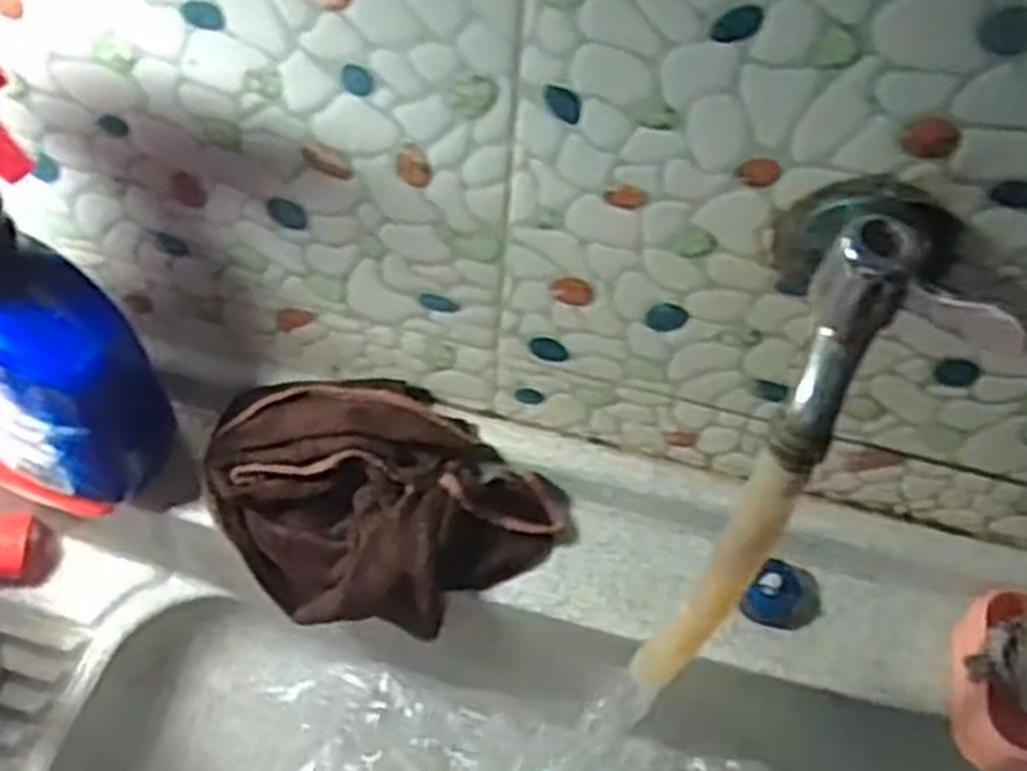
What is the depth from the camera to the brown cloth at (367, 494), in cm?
55.3
